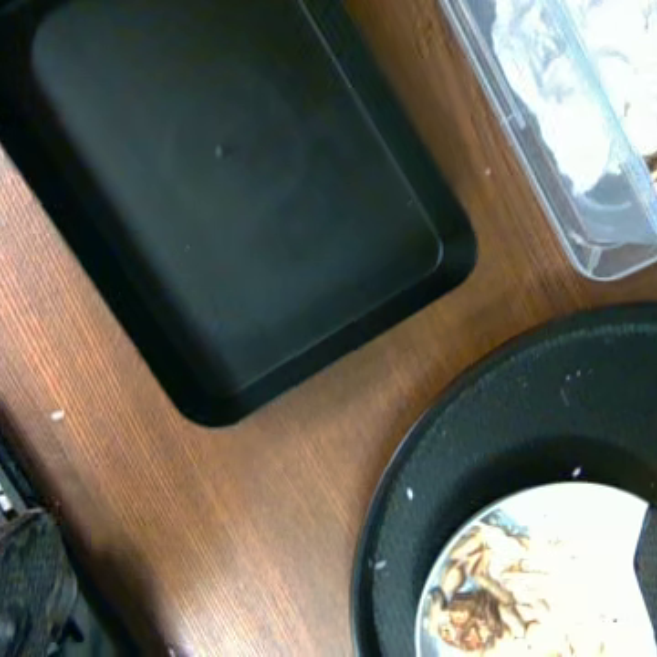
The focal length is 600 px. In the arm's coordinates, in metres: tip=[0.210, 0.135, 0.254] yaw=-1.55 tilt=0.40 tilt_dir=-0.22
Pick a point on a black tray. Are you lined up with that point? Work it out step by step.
Black tray: at (229, 203)
Going straight down, the gripper lands at: (308, 356)
Gap right in the picture ≈ -0.046 m
Gap up in the picture ≈ 0.089 m
Picture right, in the arm's axes = (cos(yaw), sin(yaw)) = (cos(-1.55), sin(-1.55)) = (0.021, -1.000)
Picture up, in the arm's axes = (-sin(yaw), cos(yaw)) = (1.000, 0.021)
Move = gap right · picture right + gap up · picture up = -0.046 · (0.021, -1.000) + 0.089 · (1.000, 0.021) = (0.088, 0.048) m
Goal = tip + move = (0.210, 0.135) + (0.088, 0.048) = (0.298, 0.183) m
Length of the move = √(0.088² + 0.048²) = 0.100 m
Lined up (within 0.02 m)? 0.100 ≥ 0.02, so no
